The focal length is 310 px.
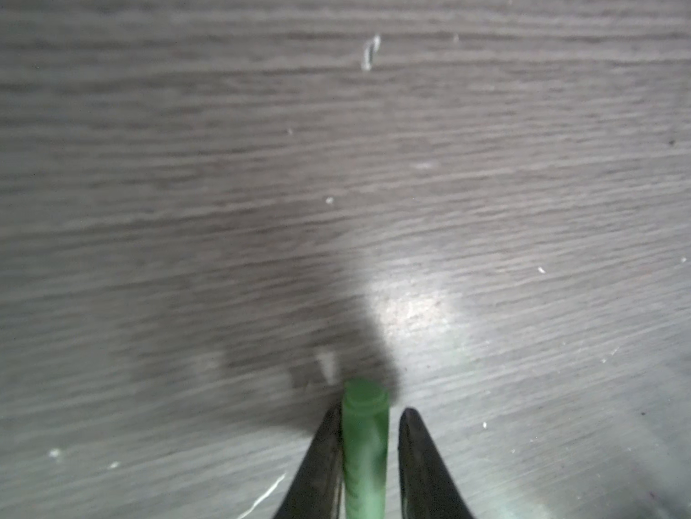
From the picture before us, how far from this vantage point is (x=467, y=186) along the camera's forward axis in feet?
0.244

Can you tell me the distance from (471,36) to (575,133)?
38mm

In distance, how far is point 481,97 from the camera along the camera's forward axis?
0.066 meters

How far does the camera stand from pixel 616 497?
17.8 centimetres

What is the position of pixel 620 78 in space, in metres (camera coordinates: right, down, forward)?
(0.069, -0.042, 0.071)

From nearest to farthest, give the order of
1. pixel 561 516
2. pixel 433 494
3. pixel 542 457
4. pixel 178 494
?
pixel 433 494 → pixel 178 494 → pixel 542 457 → pixel 561 516

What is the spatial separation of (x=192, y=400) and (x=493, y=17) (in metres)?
0.109

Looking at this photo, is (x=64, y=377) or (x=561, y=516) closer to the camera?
(x=64, y=377)

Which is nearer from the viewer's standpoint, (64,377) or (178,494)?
(64,377)

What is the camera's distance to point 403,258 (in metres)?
0.079

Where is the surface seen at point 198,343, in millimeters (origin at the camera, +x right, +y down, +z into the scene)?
(-35, 19, 77)

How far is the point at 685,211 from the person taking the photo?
3.71 inches

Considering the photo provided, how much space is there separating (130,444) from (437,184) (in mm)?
99

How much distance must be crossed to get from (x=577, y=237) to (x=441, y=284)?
46 millimetres

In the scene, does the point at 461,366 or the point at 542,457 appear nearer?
the point at 461,366

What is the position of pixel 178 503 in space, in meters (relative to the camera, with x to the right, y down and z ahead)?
(-0.049, 0.067, 0.097)

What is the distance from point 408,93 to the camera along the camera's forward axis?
6.3cm

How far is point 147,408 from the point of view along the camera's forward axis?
8.1 cm

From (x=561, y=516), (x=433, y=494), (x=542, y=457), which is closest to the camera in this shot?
(x=433, y=494)

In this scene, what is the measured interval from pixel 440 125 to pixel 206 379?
0.266 feet

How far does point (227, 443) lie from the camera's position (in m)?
0.091

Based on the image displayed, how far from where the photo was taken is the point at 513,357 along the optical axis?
0.104 meters

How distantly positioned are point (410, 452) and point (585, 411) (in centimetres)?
10.9
